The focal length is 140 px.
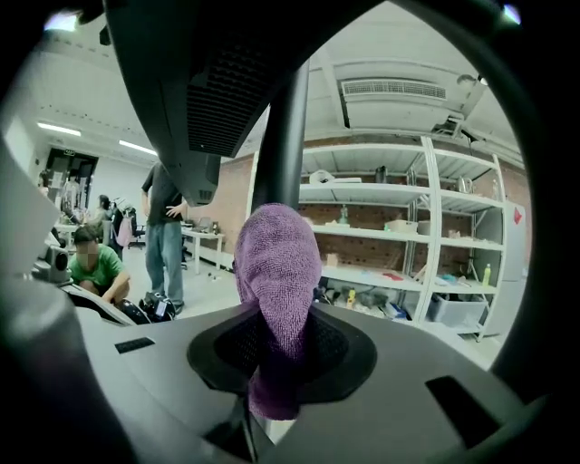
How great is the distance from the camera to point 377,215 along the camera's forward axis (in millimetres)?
1614

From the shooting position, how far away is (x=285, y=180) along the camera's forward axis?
0.433 ft

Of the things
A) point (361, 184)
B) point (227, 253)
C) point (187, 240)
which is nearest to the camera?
point (361, 184)

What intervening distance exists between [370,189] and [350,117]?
1231mm

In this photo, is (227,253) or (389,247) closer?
(389,247)

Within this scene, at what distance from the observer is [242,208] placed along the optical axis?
8.796 feet

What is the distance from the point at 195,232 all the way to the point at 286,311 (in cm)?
297.4

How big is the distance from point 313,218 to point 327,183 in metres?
0.793

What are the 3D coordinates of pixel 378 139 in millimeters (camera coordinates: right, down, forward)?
(1363, -1407, 1579)

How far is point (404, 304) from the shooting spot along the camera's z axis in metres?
1.303

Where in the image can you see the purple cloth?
[277,272]

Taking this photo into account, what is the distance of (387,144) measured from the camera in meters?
1.018

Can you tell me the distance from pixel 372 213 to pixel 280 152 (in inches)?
75.17

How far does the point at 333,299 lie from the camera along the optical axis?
1469mm

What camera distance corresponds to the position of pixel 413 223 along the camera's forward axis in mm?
1114

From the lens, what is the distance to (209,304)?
55.26 inches

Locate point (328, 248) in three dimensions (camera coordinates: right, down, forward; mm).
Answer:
(593, 218, 1900)

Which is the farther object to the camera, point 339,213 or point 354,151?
point 339,213
